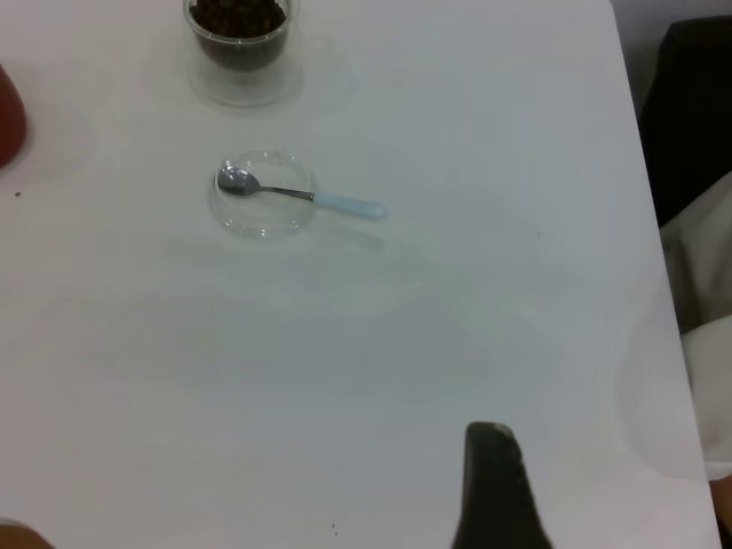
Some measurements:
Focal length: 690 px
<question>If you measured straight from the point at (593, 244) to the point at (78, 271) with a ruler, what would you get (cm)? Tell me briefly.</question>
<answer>Measured in 3D, the distance from the point at (593, 244) to the point at (78, 271) is 39.9cm.</answer>
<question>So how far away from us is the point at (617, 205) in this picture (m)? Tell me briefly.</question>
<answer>The point at (617, 205) sits 0.588m from the camera.</answer>
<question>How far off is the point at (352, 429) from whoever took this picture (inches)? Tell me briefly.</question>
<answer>The point at (352, 429) appears at a camera distance of 18.6in.</answer>
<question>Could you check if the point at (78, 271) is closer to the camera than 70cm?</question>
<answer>yes</answer>
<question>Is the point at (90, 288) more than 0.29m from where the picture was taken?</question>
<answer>yes</answer>
